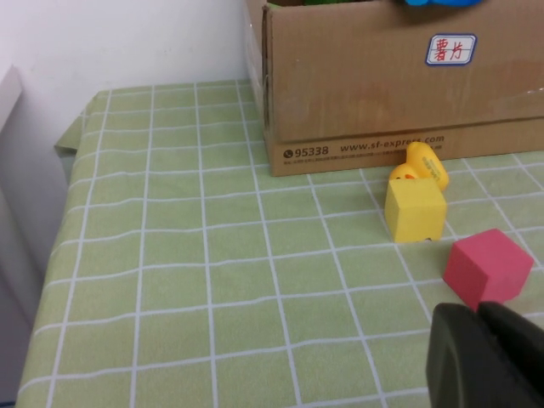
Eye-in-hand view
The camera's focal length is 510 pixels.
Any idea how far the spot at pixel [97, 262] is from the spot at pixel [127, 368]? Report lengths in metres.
0.108
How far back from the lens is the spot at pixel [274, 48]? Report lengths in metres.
0.400
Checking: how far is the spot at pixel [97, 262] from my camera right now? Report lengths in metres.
0.412
